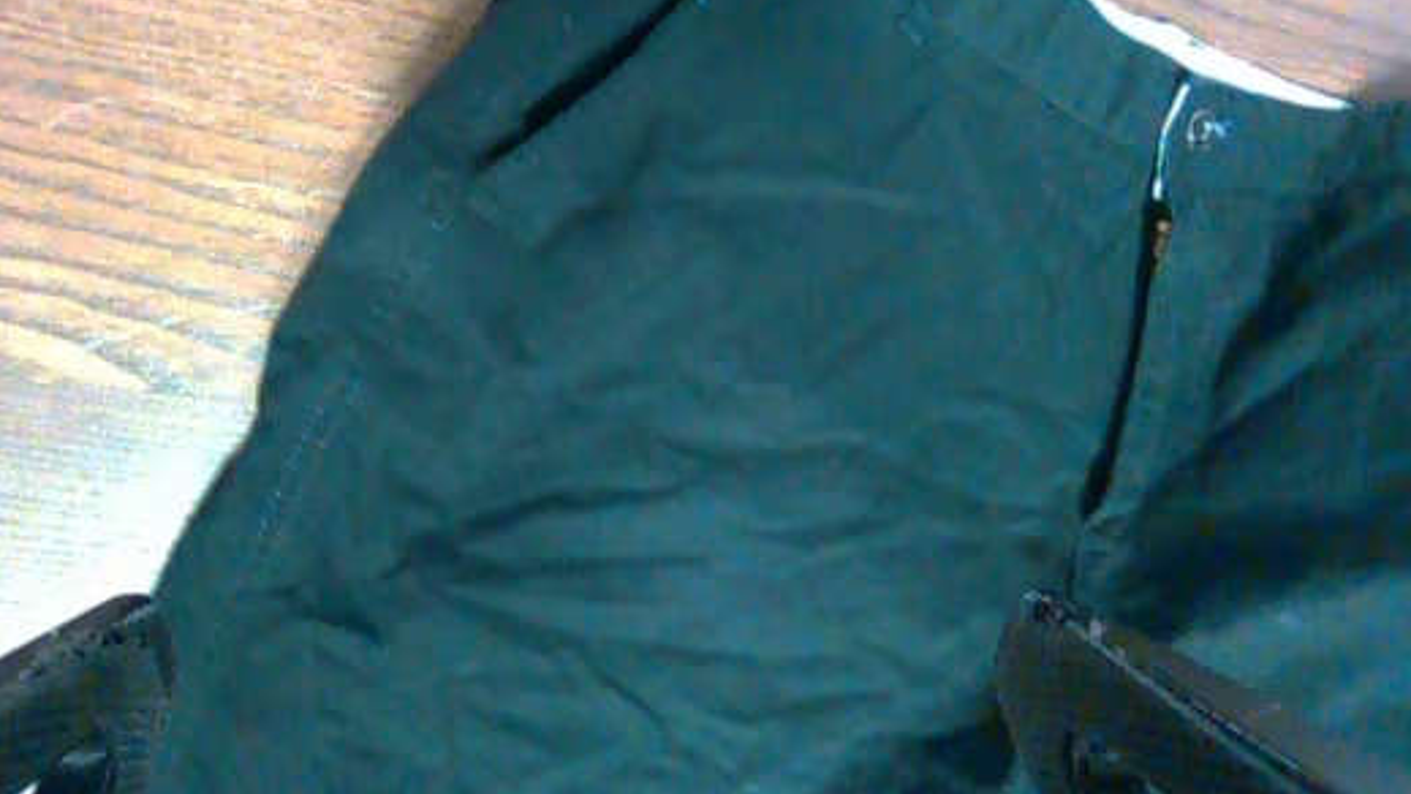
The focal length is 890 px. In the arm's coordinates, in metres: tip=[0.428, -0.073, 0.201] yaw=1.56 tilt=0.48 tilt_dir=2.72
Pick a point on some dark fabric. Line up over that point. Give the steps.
Dark fabric: at (743, 384)
Going straight down, the gripper lands at: (464, 418)
Gap right in the picture ≈ 0.099 m
Gap up in the picture ≈ 0.012 m
Picture right, in the arm's axes = (cos(yaw), sin(yaw)) = (cos(1.56), sin(1.56)) = (0.011, 1.000)
Picture up, in the arm's axes = (-sin(yaw), cos(yaw)) = (-1.000, 0.011)
Move = gap right × picture right + gap up × picture up = 0.099 × (0.011, 1.000) + 0.012 × (-1.000, 0.011) = (-0.011, 0.099) m
New position = tip + move = (0.428, -0.073) + (-0.011, 0.099) = (0.417, 0.026) m
Distance to move = √((-0.011)² + 0.099²) = 0.100 m
Lined up already (within 0.02 m)? 0.100 ≥ 0.02, so no
